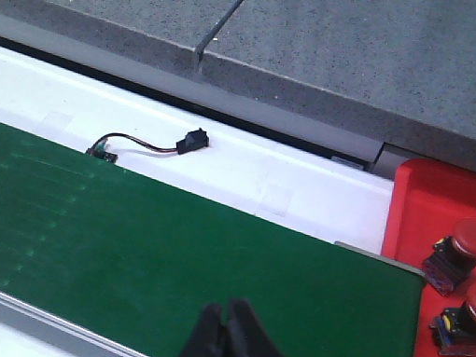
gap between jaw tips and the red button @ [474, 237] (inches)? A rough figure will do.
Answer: 14 in
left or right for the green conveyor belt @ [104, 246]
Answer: left
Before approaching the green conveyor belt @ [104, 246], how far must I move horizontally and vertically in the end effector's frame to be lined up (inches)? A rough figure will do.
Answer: left: 4 in / down: 3 in
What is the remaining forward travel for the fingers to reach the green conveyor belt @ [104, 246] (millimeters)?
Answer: 238 mm
